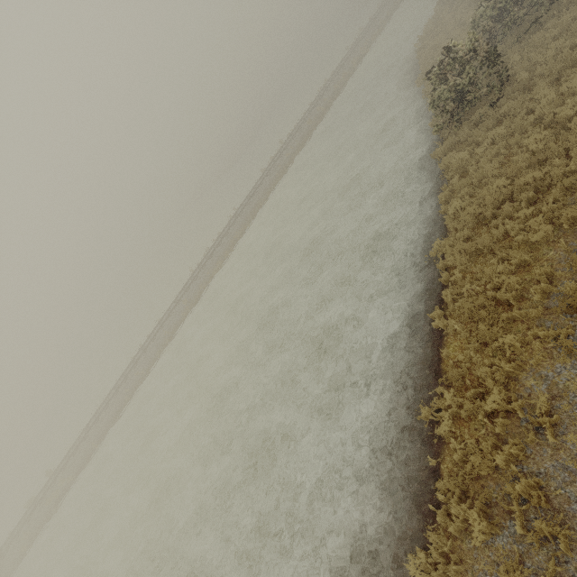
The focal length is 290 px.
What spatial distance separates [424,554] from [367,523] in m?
1.74

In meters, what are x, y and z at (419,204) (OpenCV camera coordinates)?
(5.79, -3.72, 12.74)

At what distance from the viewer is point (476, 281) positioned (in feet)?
27.7

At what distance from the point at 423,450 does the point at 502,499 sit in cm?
180

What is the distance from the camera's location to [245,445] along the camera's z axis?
12383 mm

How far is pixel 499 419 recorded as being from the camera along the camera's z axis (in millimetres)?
6312

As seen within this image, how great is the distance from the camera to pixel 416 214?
12.6 m

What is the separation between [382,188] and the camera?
15.8m

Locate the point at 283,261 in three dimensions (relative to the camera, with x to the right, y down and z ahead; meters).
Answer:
(-0.34, -1.88, 19.70)

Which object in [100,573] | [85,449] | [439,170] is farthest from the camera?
[85,449]

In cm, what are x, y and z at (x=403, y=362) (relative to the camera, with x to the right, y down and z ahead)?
(361, 234, 906)

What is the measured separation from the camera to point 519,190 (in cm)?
904

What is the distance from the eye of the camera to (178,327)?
2689cm

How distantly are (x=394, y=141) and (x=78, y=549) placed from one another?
3210cm

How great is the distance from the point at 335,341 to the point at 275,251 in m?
11.3

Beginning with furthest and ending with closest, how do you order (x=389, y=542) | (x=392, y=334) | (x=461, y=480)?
(x=392, y=334) > (x=389, y=542) > (x=461, y=480)

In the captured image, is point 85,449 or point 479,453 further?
point 85,449

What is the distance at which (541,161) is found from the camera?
9.08 metres

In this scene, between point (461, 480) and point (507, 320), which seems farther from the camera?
point (507, 320)

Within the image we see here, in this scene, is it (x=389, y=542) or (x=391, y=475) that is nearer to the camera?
(x=389, y=542)

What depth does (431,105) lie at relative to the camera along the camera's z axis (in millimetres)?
12477
